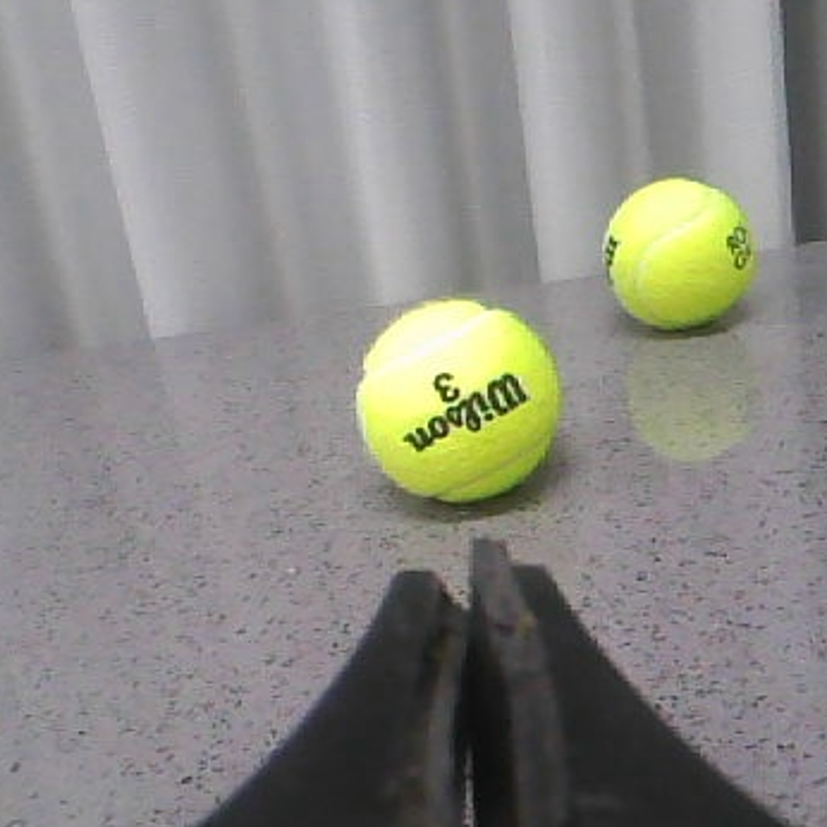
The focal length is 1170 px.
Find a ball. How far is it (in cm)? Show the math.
Pixel: (457, 397)
Endpoints: (435, 499), (480, 305)
Size in pixels = √((480 − 435)² + (499 − 305)²) = 199 px
Physical size ≈ 6.5 cm
Distance = focal length × physical size / size in pixels = 1170 × 6.5 / 199 = 38.2 cm
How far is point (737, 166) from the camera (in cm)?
66.3
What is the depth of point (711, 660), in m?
0.29
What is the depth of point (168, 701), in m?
0.31
